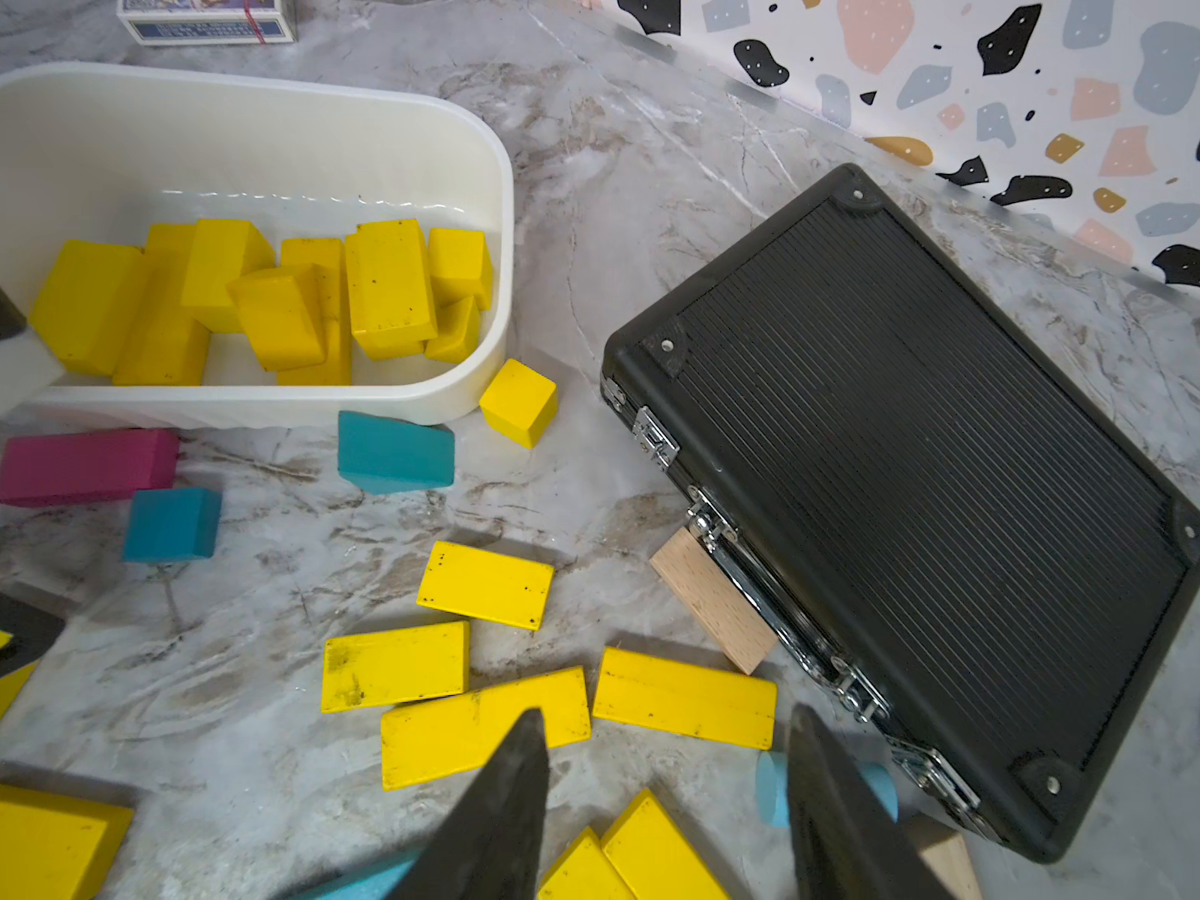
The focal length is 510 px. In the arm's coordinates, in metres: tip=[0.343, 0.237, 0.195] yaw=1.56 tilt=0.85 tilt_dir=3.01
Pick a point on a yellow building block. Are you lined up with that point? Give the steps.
Yellow building block: at (661, 695)
Where the gripper would land, going straight down: (624, 688)
Error right in the picture ≈ 0.019 m
Error up in the picture ≈ -0.002 m
Picture right, in the arm's axes = (cos(yaw), sin(yaw)) = (cos(1.56), sin(1.56)) = (0.011, 1.000)
Picture up, in the arm's axes = (-sin(yaw), cos(yaw)) = (-1.000, 0.011)
Move = error right · picture right + error up · picture up = 0.019 · (0.011, 1.000) + (-0.002) · (-1.000, 0.011) = (0.002, 0.019) m
Goal = tip + move = (0.343, 0.237) + (0.002, 0.019) = (0.345, 0.256) m
Length of the move = √(0.002² + 0.019²) = 0.019 m
Lined up (within 0.02 m)? 0.019 < 0.02, so yes
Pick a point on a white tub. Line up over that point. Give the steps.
White tub: at (97, 151)
Where the gripper would land, going straight down: (624, 688)
Error right in the picture ≈ -0.286 m
Error up in the picture ≈ 0.238 m
Picture right, in the arm's axes = (cos(yaw), sin(yaw)) = (cos(1.56), sin(1.56)) = (0.011, 1.000)
Picture up, in the arm's axes = (-sin(yaw), cos(yaw)) = (-1.000, 0.011)
Move = error right · picture right + error up · picture up = -0.286 · (0.011, 1.000) + 0.238 · (-1.000, 0.011) = (-0.241, -0.283) m
Goal = tip + move = (0.343, 0.237) + (-0.241, -0.283) = (0.102, -0.046) m
Length of the move = √((-0.241)² + (-0.283)²) = 0.372 m
Lined up to begin with (within 0.02 m)? 0.372 ≥ 0.02, so no
